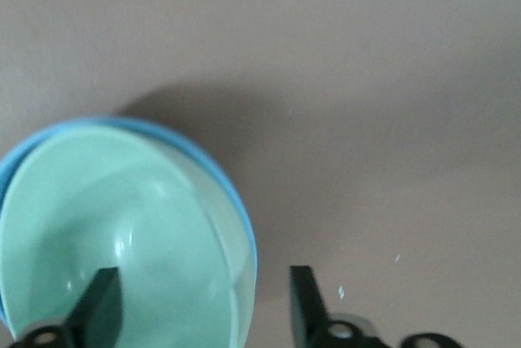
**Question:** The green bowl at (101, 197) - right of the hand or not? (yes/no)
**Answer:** no

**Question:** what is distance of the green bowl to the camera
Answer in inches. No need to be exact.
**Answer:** Its depth is about 9 inches.

